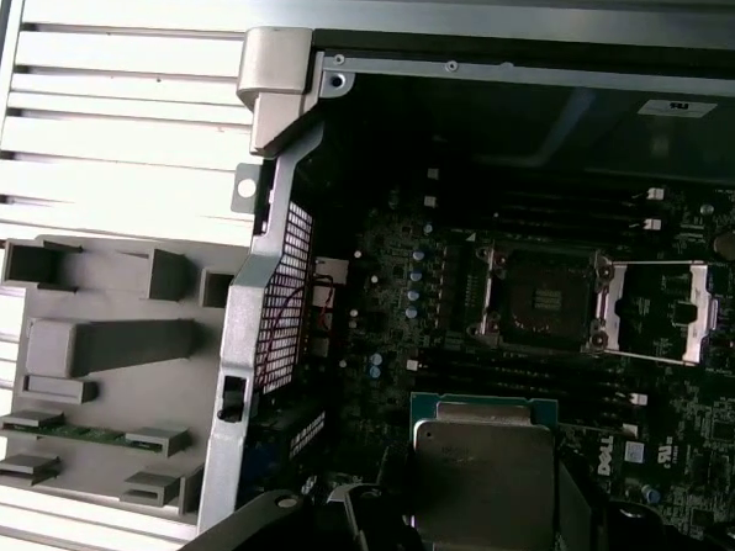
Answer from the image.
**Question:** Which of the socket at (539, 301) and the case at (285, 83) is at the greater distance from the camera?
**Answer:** the socket

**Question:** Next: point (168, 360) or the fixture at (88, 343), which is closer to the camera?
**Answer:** the fixture at (88, 343)

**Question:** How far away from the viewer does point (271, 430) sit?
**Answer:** 24.0 cm

